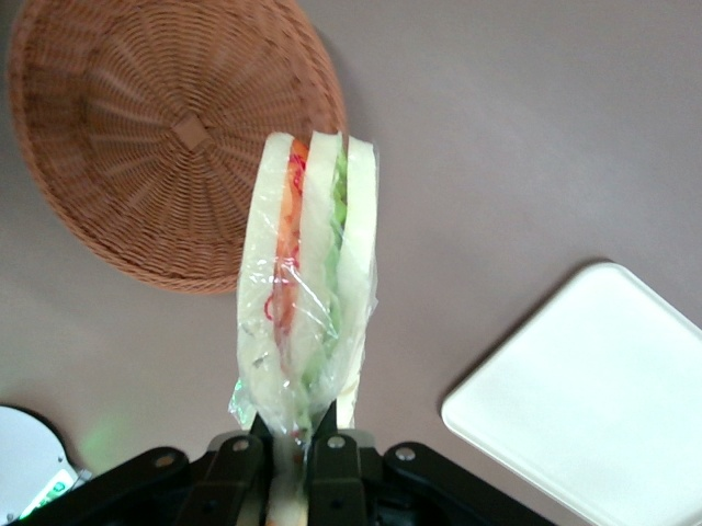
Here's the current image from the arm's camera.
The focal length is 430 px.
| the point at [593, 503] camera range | 55.2 cm |
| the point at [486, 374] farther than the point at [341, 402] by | 34.9 cm |
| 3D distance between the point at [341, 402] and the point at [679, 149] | 42.0 cm |
